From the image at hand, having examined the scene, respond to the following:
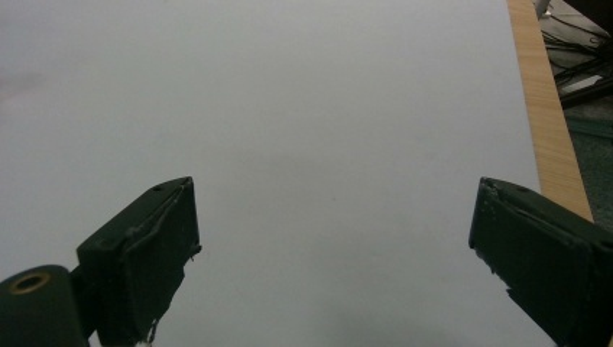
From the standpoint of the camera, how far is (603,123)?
3.829 feet

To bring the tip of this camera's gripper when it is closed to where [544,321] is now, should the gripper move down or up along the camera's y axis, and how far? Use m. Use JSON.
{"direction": "down", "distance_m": 0.027}

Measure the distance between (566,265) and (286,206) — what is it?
0.131m

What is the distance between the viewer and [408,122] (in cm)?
21.9

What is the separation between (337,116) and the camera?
0.223m

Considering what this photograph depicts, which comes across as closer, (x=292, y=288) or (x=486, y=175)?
(x=292, y=288)

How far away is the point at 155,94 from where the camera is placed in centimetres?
24.0

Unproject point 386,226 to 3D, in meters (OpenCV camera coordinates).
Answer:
(0.044, 0.029, 0.170)

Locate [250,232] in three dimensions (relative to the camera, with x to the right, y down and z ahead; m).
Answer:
(-0.030, 0.032, 0.168)

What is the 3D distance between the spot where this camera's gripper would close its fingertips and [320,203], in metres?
0.068

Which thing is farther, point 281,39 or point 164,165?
point 281,39

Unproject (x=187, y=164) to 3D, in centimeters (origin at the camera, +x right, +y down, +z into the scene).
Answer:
(-7.5, -0.6, 19.7)

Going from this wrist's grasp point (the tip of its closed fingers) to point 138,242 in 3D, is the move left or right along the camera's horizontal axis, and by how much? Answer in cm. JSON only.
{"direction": "left", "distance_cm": 4.4}

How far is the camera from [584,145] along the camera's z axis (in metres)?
1.102

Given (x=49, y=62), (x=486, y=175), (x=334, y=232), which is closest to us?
(x=334, y=232)

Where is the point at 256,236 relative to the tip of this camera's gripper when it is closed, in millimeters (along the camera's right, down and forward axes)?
(-35, 27, 55)

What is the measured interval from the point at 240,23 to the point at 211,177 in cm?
18.9

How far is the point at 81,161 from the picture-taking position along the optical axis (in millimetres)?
199

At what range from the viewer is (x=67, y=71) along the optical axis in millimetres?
261

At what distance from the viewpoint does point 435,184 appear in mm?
187

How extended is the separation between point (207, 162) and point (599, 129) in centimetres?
149.3

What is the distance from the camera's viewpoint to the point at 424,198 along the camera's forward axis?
0.181 metres

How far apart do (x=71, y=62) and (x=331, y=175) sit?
25.1 centimetres

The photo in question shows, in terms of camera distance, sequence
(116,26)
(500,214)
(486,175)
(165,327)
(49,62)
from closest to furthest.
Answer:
(500,214) → (165,327) → (486,175) → (49,62) → (116,26)

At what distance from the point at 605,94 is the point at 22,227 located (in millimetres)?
1668

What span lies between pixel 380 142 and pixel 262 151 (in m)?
0.078
